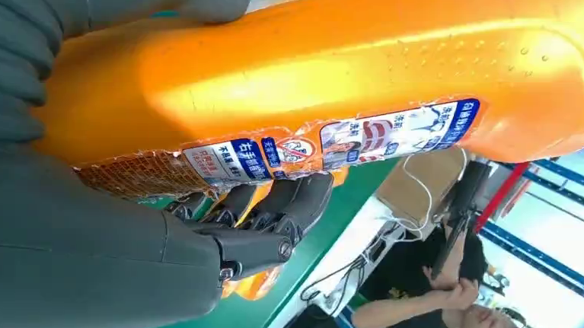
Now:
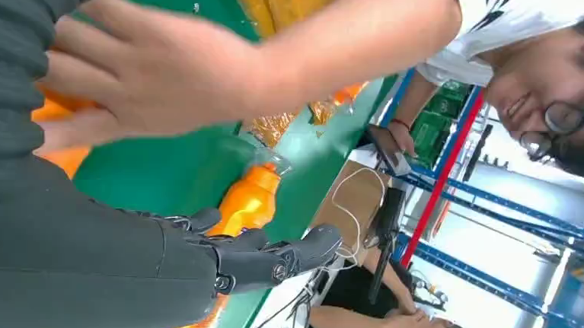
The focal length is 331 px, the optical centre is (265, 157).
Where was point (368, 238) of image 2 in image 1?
[439, 213]
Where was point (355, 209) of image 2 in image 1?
[429, 182]
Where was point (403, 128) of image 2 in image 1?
hidden
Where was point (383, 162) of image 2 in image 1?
hidden
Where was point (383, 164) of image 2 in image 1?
hidden
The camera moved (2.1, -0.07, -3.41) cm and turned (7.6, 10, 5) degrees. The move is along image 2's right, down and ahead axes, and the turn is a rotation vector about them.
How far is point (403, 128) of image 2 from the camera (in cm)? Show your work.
In image 1: hidden, so can't triangulate
Estimated depth ≈ 100.6 cm
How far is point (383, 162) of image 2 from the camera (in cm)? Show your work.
In image 1: hidden, so can't triangulate
Estimated depth ≈ 92.0 cm
